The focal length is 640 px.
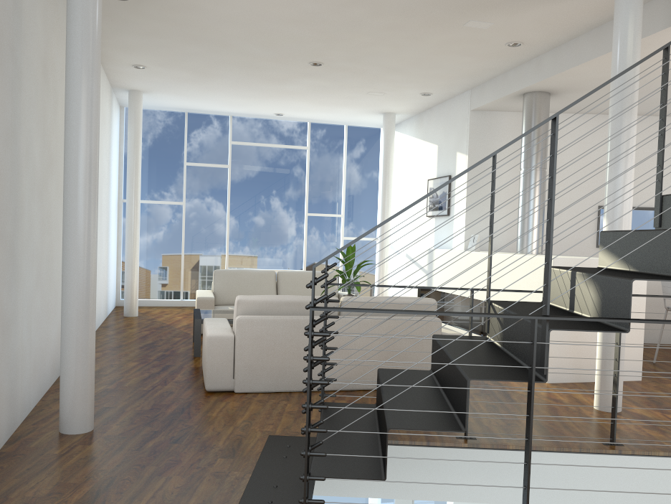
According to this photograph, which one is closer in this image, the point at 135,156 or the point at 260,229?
the point at 135,156

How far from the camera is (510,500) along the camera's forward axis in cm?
291

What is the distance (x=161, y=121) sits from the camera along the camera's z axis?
7.85 metres

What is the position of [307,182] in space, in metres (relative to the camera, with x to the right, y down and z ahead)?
(-0.36, -0.90, 8.30)

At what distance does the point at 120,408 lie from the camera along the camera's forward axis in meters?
3.29

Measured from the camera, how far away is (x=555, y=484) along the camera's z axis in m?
2.90

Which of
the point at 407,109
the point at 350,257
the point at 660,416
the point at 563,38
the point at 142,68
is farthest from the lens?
the point at 407,109

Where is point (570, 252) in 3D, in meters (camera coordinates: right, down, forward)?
(2.29, 0.00, 6.18)

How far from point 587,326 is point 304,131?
6.59 m

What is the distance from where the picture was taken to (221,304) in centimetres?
625

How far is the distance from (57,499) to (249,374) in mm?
1600

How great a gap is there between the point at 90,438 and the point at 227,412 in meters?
0.71

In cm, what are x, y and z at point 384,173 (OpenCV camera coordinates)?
(58, -92, 749)

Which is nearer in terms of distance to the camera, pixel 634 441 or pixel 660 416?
pixel 634 441

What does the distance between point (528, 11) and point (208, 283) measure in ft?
17.2

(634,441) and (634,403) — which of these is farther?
(634,403)

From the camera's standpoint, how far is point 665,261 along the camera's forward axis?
2250mm

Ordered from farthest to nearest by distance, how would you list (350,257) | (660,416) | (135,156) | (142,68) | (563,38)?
(135,156) > (142,68) > (350,257) > (563,38) > (660,416)

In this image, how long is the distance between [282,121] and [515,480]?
20.2 feet

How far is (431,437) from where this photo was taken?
2983 mm

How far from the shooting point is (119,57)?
18.0 ft

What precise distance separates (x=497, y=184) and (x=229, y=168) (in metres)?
3.47

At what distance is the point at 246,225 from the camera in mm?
8140
